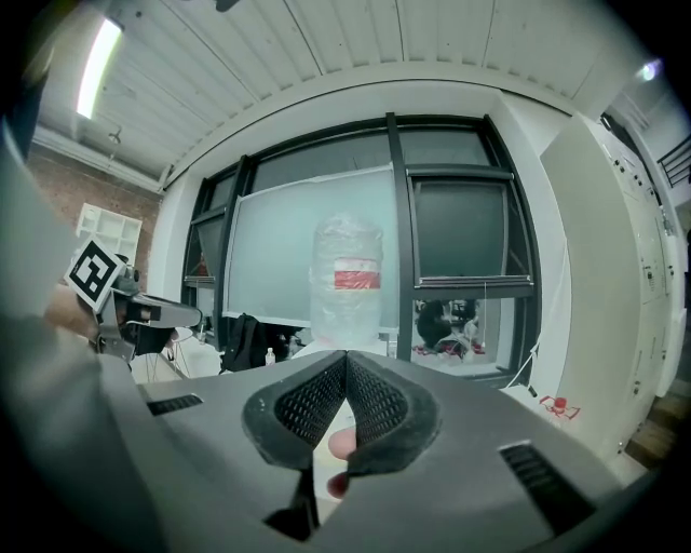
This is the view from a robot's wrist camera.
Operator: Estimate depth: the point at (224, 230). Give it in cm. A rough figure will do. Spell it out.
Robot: One hundred forty-seven centimetres.
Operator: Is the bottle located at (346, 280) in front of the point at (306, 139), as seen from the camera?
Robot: Yes.
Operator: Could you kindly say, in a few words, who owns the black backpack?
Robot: Sorry, the photo can't tell.
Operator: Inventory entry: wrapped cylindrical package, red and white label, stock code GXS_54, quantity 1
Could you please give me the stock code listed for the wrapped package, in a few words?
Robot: Stock code GXS_54
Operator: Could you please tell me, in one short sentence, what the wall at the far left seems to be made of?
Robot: It seems to be made of brick.
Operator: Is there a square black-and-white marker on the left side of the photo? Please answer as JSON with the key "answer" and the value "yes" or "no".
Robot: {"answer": "yes"}
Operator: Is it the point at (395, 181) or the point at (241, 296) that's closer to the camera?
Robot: The point at (395, 181).
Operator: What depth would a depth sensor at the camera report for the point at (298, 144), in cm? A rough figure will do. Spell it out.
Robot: One hundred forty-seven centimetres.
